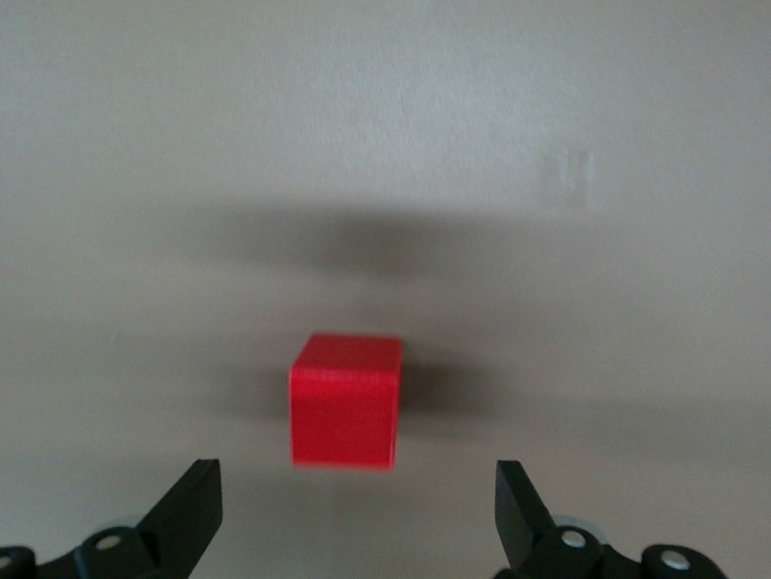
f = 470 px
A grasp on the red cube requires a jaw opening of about 2.0in.
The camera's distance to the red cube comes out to 8.3in.
